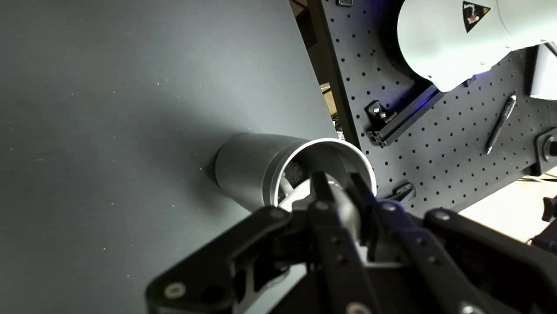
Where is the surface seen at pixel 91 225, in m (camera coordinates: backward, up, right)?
(-0.390, -0.081, -0.231)

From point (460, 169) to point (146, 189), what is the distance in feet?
1.76

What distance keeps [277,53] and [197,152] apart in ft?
0.59

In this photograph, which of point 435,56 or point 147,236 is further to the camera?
point 435,56

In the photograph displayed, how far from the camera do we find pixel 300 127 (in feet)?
1.56

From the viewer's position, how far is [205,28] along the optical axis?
1.375ft

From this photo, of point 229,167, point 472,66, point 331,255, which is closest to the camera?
point 331,255

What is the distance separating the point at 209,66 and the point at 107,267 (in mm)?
287

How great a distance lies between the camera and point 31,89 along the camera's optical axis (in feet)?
1.18

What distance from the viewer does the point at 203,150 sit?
429 mm

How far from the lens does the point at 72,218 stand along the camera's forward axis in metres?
0.38

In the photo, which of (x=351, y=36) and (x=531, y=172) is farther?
(x=531, y=172)

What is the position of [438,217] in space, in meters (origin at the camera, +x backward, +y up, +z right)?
(-0.118, -0.022, 0.059)

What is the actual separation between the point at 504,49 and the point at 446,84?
4.42 inches

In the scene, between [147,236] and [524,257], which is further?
[147,236]

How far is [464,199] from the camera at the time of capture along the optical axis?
1.976 feet

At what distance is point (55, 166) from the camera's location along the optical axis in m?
0.37

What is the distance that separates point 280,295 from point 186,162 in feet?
0.80

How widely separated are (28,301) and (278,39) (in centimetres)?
45.2

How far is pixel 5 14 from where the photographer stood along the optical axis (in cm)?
34.8

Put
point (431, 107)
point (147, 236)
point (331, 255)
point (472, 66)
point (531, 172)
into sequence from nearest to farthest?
point (331, 255)
point (147, 236)
point (472, 66)
point (431, 107)
point (531, 172)

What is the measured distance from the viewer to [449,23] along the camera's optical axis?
0.41 meters

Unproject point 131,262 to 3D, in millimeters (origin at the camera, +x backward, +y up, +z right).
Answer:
(-409, -133, -190)
